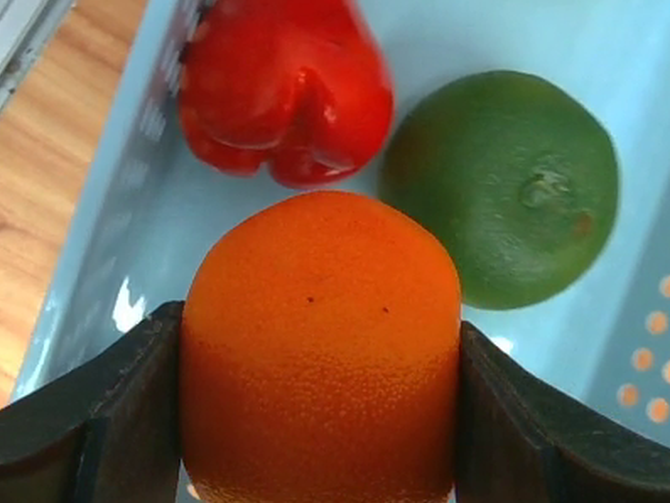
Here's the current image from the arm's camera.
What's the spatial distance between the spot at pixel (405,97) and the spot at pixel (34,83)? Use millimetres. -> 127 mm.
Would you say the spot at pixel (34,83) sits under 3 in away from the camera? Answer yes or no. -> No.
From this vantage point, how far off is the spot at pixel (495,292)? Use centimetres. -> 20.1 cm.
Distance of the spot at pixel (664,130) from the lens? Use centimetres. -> 26.5 cm.
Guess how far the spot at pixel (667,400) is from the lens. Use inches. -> 9.2 in.
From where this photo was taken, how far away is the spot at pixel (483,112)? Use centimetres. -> 19.1 cm.
